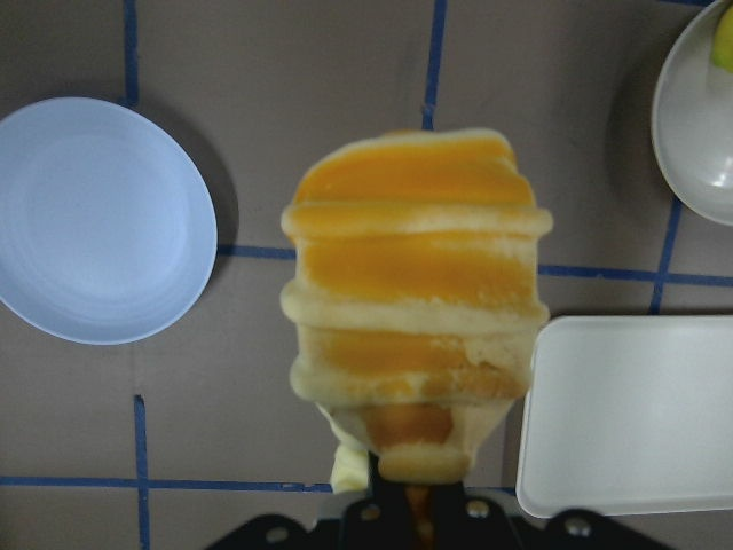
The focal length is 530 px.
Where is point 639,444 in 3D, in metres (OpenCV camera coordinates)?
(0.279, 0.174, 0.547)

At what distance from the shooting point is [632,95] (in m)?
0.456

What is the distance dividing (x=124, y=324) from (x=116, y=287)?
0.034m

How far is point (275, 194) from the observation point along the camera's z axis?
0.455 metres

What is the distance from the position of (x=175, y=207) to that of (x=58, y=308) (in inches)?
5.27

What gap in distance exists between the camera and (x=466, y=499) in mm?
117

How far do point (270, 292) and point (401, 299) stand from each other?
1.227 ft

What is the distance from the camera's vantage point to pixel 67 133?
0.422m

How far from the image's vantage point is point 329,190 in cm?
12.4

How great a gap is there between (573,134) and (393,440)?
0.413m

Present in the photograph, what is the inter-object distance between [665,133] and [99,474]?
23.92 inches

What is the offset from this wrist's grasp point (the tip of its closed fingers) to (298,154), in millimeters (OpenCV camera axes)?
(-71, -159, 288)

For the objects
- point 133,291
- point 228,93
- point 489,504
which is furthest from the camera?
point 133,291

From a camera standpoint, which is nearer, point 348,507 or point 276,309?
point 348,507

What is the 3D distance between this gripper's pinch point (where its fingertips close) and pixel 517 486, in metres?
0.438

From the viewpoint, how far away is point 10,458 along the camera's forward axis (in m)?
0.502

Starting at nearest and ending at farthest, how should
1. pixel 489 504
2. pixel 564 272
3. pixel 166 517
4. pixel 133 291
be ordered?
pixel 489 504, pixel 133 291, pixel 564 272, pixel 166 517

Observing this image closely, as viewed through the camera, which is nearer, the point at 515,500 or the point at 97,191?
the point at 97,191

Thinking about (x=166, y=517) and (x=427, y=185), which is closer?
(x=427, y=185)

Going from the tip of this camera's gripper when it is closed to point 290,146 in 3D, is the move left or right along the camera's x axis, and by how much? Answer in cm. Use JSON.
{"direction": "left", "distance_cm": 7.7}

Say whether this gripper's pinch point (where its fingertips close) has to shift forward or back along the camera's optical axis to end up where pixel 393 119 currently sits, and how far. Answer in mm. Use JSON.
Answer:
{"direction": "forward", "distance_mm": 286}

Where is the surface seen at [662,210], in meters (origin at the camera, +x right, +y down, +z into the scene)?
(0.268, -0.059, 0.485)

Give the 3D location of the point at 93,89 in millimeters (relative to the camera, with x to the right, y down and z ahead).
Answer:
(-219, -147, 423)

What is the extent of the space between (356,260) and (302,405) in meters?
0.415

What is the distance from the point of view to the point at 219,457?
51.8 centimetres

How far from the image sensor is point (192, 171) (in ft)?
1.389

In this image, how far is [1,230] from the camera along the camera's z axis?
43.6 centimetres
